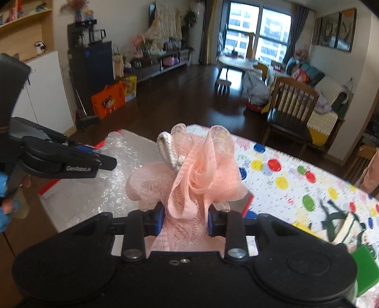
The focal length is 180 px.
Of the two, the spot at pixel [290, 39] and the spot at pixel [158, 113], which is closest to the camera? The spot at pixel [158, 113]
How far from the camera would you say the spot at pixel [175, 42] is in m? 3.15 metres
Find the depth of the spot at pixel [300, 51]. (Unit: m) 2.89 metres
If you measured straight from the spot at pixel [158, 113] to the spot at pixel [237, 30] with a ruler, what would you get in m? 3.62 metres
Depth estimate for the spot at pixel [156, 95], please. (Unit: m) 2.41 metres
